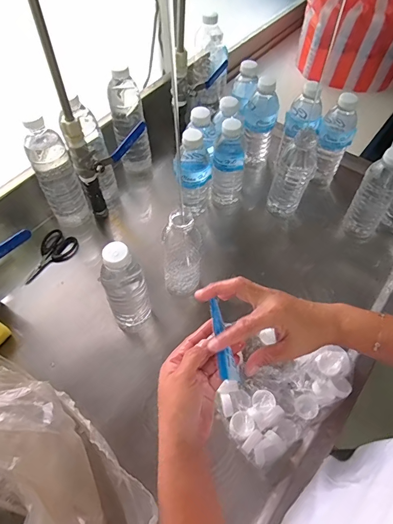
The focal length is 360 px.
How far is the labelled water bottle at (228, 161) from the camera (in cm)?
64.4
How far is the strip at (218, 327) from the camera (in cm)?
39.4
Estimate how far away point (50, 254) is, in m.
0.62
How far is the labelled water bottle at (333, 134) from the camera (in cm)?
67.7
